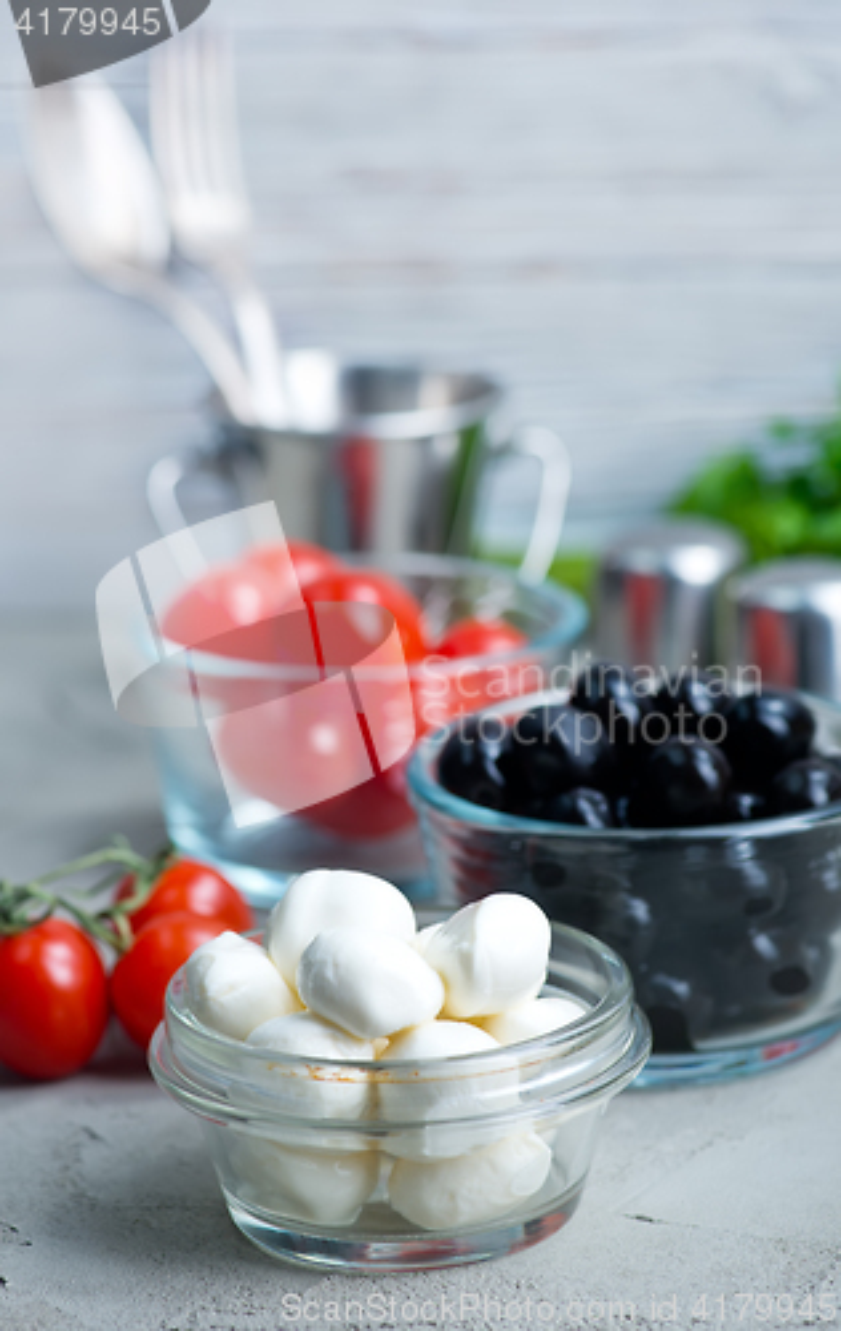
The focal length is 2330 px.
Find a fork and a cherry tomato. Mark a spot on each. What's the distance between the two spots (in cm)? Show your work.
Fork: at (214, 195), depth ~ 78.9 cm
Cherry tomato: at (192, 898), depth ~ 49.4 cm
Difference in the image plane ~ 20.9 cm
Depth difference = 78.9 - 49.4 = 29.5 cm
Distance = sqrt(difference in the image plane**2 + depth difference**2) = sqrt(20.9**2 + 29.5**2) = 36.2 cm
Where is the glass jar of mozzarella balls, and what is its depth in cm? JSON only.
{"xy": [405, 1095], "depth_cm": 39.8}
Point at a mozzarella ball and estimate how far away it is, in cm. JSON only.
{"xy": [469, 1183], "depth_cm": 40.4}
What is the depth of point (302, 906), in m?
0.418
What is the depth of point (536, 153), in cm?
82.4
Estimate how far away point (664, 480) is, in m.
0.878
